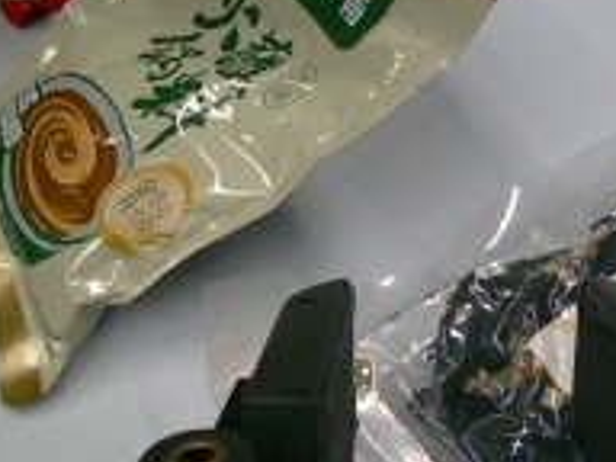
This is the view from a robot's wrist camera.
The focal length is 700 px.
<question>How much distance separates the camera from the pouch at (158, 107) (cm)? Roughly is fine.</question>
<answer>21 cm.</answer>
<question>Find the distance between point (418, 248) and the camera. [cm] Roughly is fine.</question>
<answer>22 cm.</answer>
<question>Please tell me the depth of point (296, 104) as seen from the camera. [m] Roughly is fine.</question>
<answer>0.20 m.</answer>
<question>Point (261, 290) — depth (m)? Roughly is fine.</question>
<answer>0.22 m.</answer>
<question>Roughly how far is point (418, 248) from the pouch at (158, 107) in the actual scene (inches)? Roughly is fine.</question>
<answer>3 in.</answer>
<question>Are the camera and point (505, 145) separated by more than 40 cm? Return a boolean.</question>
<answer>False</answer>
